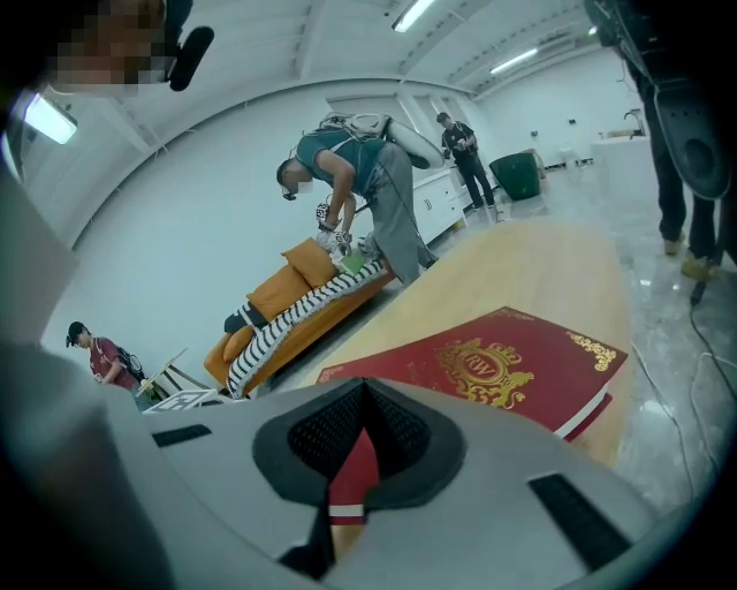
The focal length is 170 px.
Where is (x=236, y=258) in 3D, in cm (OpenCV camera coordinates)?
(-126.4, -33.5, 146.9)

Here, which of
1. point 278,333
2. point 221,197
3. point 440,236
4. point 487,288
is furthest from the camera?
point 440,236

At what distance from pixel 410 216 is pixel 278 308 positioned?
1.31 m

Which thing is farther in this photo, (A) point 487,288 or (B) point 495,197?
(B) point 495,197

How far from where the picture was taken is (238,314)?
1.49m

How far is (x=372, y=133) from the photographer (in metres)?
0.78

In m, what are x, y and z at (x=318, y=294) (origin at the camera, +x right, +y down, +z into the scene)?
(-0.376, 0.014, 1.371)

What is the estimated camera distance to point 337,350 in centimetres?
41.6

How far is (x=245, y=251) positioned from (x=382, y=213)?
4.580ft

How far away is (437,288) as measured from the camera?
0.43m

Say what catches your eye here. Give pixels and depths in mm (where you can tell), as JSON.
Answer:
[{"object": "book", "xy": [507, 362]}, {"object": "orange sofa", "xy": [288, 305], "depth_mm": 1499}]

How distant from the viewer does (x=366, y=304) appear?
1644mm

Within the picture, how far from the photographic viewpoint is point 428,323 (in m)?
0.34

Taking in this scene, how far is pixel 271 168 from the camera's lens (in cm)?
146.5

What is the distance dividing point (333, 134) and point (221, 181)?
140.9cm

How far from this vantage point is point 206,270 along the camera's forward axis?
1353 mm

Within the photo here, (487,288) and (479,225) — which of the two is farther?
(479,225)

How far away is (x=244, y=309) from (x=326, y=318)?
949mm
